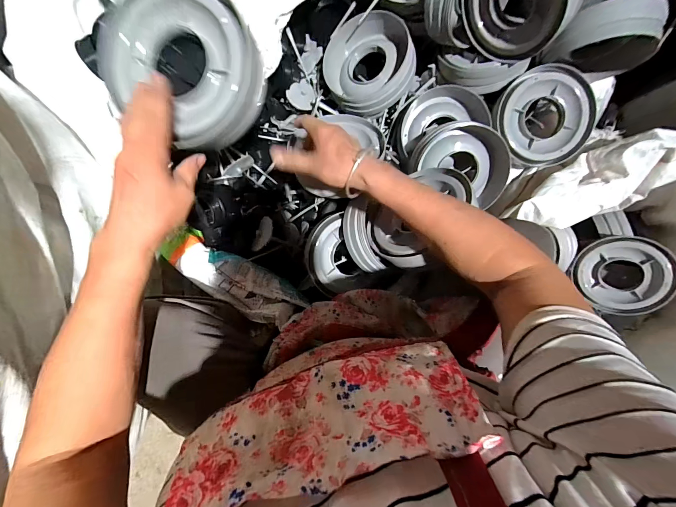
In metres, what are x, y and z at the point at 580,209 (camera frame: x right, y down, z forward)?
(0.407, -0.074, 0.518)

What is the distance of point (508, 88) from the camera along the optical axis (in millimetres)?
545

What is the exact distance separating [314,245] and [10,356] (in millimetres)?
375

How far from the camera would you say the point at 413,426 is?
0.642 ft

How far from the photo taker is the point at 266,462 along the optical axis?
8.43 inches

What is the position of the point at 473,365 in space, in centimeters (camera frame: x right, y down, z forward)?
(17.9, 14.8, 40.7)

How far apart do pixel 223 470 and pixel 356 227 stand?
355 mm

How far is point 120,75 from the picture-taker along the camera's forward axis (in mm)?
317

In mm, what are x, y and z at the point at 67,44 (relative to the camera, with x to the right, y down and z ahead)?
(-449, -347, 502)

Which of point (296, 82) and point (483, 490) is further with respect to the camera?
point (296, 82)

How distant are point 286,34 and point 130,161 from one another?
1.440 feet

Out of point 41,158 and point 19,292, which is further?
point 41,158

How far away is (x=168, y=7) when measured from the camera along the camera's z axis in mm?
302

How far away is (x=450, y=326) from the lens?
0.38m

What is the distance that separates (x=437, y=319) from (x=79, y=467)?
1.210 ft

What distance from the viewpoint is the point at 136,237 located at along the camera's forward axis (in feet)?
0.89

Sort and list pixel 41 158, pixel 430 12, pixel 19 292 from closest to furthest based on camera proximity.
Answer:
pixel 19 292
pixel 41 158
pixel 430 12

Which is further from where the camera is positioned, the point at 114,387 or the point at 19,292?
the point at 19,292

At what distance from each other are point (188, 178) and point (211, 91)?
0.304 feet

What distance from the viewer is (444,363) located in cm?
25.2

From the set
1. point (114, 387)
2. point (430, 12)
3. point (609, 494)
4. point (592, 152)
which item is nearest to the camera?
point (609, 494)

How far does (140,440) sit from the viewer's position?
60.8cm

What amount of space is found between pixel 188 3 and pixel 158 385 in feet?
1.34
